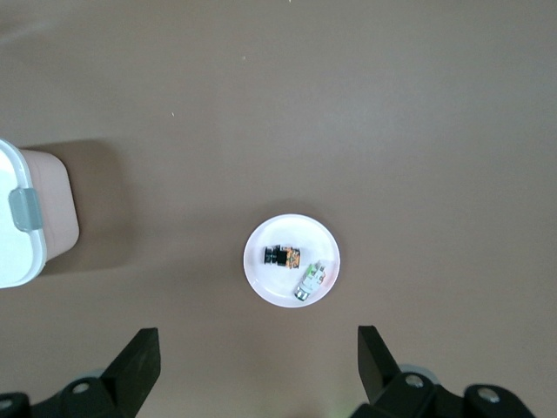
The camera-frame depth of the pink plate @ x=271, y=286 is 66.7 cm.
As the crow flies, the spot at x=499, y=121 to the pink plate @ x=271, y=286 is 52.3 cm.
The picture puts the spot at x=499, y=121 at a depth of 60.4 cm.
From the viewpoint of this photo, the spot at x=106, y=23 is 60.8 cm away.
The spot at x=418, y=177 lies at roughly 62.6 cm from the camera.
